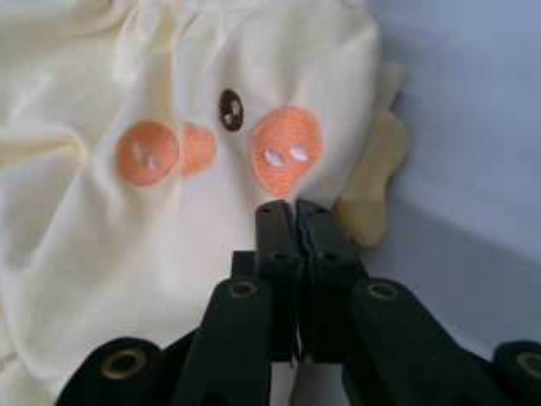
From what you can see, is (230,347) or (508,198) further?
(508,198)

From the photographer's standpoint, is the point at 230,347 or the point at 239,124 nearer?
the point at 230,347

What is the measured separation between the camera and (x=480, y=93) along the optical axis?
0.454ft

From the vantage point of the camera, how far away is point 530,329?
11.0cm

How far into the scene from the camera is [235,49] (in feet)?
0.465

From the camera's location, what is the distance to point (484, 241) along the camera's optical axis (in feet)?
0.400

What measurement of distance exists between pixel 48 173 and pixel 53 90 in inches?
2.16

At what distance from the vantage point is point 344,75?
4.50 inches

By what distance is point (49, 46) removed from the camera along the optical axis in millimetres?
222

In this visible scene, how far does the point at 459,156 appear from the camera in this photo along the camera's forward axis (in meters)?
0.134

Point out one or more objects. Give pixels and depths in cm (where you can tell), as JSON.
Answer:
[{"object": "ribbed cuff", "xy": [22, 384]}, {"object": "orange embroidered patches", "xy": [284, 151], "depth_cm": 12.2}]

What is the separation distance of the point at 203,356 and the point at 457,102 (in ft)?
0.436

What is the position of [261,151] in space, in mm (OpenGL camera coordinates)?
(-3, 18, -130)

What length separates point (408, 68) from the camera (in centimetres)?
15.5

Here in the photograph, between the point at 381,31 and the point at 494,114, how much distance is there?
64mm

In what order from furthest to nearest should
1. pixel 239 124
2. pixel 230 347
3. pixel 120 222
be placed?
1. pixel 120 222
2. pixel 239 124
3. pixel 230 347

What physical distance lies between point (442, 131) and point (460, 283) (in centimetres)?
5.6

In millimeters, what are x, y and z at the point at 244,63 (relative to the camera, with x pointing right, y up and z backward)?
(-10, 53, -138)
